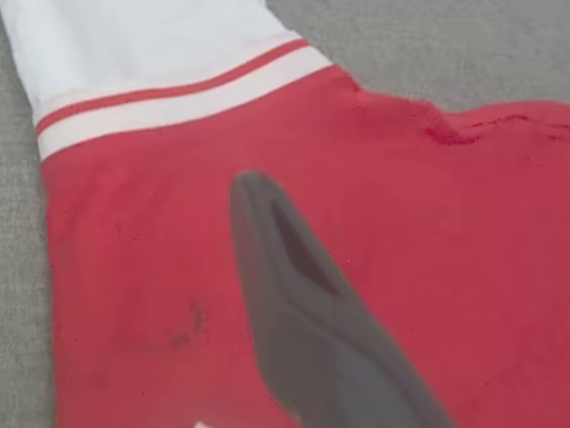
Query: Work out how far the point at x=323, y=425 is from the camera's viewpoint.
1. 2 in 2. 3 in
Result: 2.
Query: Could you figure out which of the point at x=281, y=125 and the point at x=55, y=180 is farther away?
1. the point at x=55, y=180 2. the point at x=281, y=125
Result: 2.
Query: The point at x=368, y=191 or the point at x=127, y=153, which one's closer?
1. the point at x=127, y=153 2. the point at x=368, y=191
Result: 1.
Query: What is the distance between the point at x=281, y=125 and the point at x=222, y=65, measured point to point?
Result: 1 in
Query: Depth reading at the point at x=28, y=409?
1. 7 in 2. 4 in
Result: 1.
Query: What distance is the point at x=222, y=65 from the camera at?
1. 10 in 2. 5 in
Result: 1.
